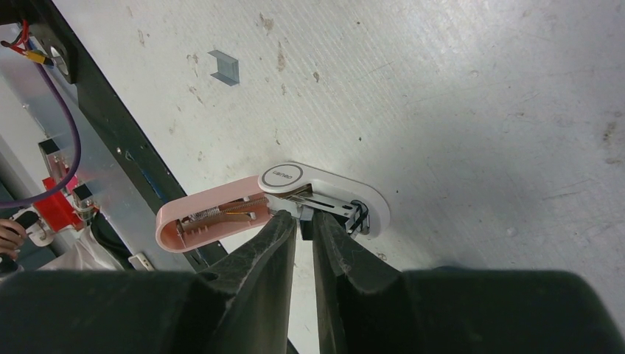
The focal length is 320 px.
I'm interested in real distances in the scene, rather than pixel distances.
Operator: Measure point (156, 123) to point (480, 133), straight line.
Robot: ~0.256 m
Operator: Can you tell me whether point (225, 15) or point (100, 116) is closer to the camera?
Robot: Point (225, 15), it seems.
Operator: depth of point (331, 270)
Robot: It's about 0.082 m away.
